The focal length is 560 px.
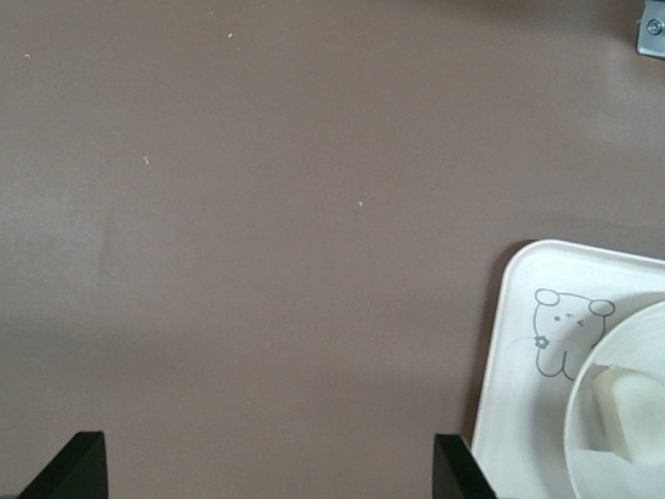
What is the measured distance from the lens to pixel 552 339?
411 mm

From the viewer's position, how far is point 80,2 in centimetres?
40.9

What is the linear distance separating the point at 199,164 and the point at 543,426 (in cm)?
31.6

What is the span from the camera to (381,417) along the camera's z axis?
40.7cm

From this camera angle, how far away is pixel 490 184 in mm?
417

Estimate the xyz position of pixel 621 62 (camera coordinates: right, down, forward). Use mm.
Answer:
(215, -139, 424)

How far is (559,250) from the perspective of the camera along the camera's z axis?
411 millimetres

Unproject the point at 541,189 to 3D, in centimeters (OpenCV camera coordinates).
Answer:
(15.3, -4.4, 41.8)

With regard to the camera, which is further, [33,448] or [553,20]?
[553,20]

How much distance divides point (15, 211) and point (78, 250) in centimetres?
5.6

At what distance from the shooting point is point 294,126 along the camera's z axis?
16.24 inches

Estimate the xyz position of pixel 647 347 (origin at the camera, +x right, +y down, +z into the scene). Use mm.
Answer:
(227, 71, 410)

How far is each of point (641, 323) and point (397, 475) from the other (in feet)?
0.681

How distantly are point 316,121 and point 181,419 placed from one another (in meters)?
0.241

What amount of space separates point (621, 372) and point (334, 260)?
0.211 meters

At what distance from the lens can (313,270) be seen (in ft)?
1.342

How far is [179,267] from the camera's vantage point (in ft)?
1.329

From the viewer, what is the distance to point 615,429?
38.0 cm

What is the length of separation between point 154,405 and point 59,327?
9.1 centimetres
